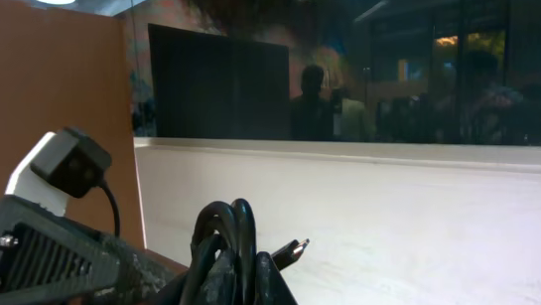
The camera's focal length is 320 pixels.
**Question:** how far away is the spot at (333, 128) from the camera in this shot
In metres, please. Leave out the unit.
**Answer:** 0.719

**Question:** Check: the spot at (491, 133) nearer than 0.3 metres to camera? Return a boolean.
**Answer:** false

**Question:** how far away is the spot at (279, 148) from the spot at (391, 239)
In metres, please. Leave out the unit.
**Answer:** 0.292

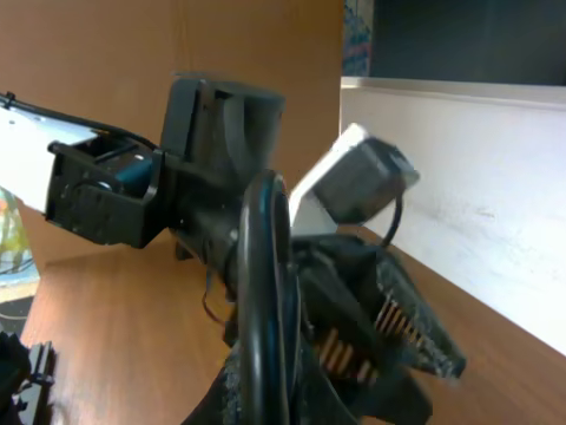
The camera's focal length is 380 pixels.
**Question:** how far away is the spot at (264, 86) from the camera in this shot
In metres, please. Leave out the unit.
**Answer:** 0.948

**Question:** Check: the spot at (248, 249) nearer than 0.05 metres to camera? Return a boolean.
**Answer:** false

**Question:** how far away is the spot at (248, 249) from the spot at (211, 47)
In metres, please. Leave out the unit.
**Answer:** 0.897

